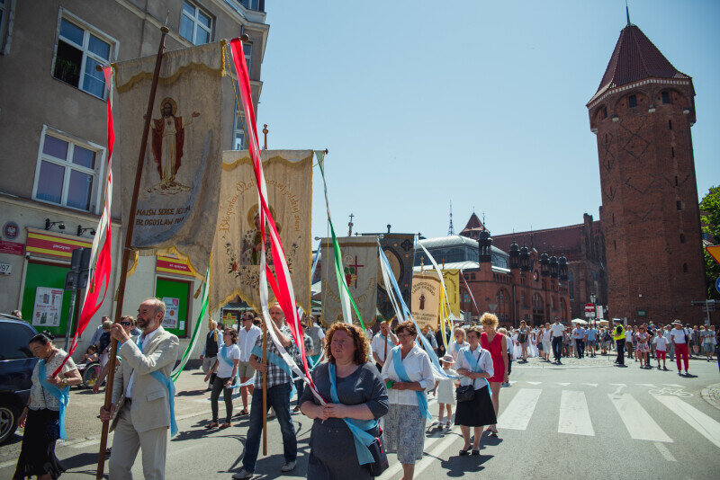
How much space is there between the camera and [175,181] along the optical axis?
526cm

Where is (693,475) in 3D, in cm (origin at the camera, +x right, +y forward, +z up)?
(396, 536, -280)

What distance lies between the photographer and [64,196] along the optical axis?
1317 centimetres

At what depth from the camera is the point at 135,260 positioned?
17.9 feet

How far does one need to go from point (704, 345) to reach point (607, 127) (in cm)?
2923

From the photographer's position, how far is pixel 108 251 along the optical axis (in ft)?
15.4

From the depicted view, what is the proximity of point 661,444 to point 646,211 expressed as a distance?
43.6 meters

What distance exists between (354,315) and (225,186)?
22.4ft

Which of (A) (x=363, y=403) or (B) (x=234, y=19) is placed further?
(B) (x=234, y=19)

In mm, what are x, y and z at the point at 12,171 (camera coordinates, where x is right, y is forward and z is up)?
(-9094, 11812, 1800)

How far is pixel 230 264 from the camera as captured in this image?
7781mm

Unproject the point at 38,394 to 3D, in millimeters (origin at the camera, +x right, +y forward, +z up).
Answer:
(-3255, 4570, -1561)

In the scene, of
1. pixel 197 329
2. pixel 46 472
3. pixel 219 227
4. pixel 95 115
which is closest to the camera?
pixel 46 472

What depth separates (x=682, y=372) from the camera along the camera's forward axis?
56.8 feet

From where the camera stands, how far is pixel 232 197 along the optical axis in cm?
793

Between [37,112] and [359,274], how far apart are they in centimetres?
996

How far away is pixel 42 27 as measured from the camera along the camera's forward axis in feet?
41.6

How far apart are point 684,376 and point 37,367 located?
19.3 m

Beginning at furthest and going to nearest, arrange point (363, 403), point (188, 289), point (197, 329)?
point (188, 289) > point (197, 329) > point (363, 403)

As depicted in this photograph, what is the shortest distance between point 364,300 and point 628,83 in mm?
45935

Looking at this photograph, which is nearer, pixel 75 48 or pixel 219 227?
pixel 219 227

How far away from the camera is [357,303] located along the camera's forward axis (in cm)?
1280

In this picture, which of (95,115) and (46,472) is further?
(95,115)
